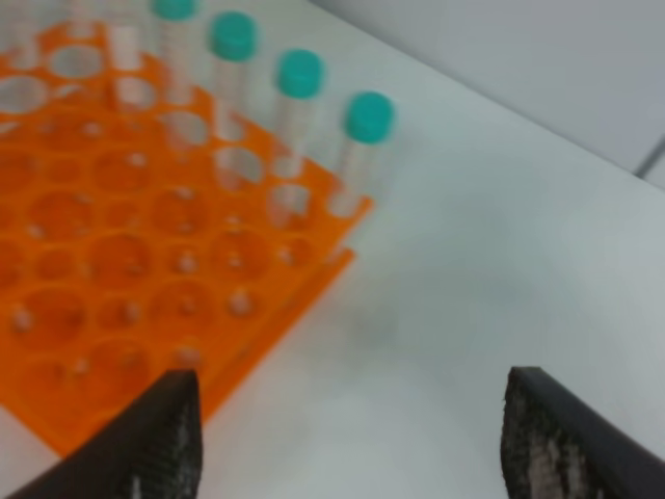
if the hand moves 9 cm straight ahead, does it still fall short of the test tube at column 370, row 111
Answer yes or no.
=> Yes.
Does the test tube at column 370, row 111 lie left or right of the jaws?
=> Going by the photo, right.
